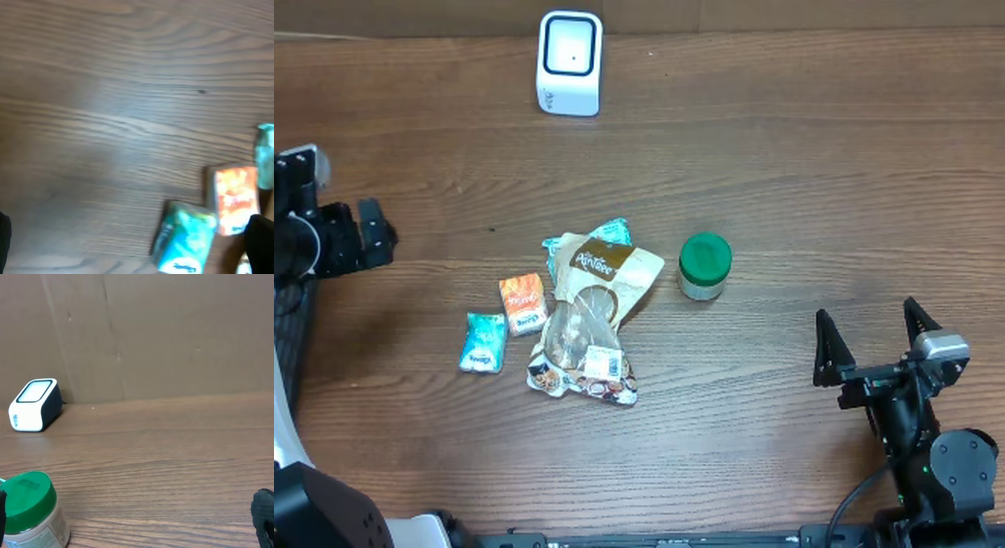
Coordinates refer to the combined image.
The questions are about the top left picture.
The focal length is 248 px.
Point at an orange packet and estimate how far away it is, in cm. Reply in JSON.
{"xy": [235, 199], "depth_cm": 27.2}
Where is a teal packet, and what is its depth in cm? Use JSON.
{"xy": [186, 240], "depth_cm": 25.6}
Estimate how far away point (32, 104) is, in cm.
25.6
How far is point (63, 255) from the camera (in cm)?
26.8
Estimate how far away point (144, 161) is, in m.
0.279
